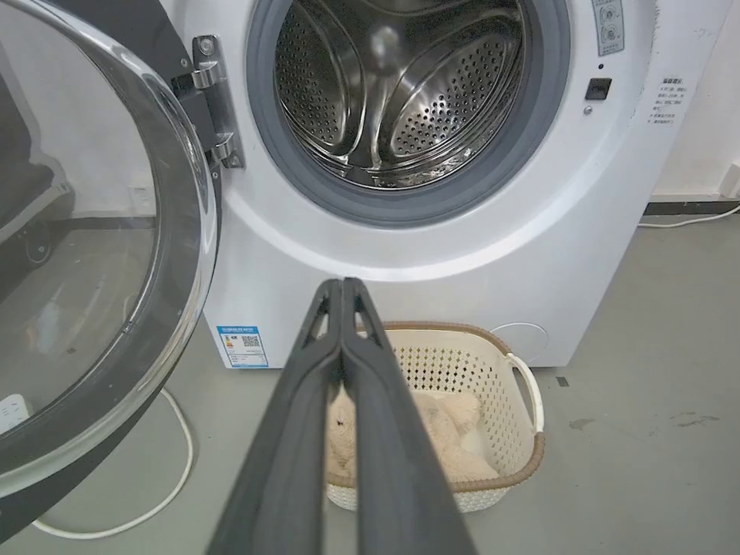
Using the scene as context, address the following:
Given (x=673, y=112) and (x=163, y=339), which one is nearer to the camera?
(x=163, y=339)

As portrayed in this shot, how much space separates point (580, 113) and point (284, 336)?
1.666ft

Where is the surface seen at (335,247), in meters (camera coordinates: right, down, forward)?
(-0.050, -0.042, 0.528)

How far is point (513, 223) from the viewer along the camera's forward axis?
50.2 centimetres

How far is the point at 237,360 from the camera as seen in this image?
25.97 inches

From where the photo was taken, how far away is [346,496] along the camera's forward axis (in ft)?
1.514

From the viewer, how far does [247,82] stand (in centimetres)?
39.3

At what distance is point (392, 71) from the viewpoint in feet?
2.350

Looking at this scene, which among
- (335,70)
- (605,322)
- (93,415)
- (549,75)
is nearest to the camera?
(93,415)

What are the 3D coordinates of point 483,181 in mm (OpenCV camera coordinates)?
(138, -118, 467)

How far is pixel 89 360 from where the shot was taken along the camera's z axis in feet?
1.023

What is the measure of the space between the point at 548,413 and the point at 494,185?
407 millimetres

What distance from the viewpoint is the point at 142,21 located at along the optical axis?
281 millimetres

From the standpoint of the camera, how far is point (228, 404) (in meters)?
0.658

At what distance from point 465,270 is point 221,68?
1.271 ft

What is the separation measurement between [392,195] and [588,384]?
502 millimetres

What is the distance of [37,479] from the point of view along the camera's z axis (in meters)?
0.212

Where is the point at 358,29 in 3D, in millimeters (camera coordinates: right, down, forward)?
(-23, -455, 675)

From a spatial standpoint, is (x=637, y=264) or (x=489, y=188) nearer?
(x=489, y=188)

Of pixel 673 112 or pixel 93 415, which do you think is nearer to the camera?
pixel 93 415

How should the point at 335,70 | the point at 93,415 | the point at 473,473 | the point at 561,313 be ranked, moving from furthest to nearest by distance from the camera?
the point at 335,70
the point at 561,313
the point at 473,473
the point at 93,415

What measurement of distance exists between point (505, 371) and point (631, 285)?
541mm

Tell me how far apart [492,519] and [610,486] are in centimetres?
18.3
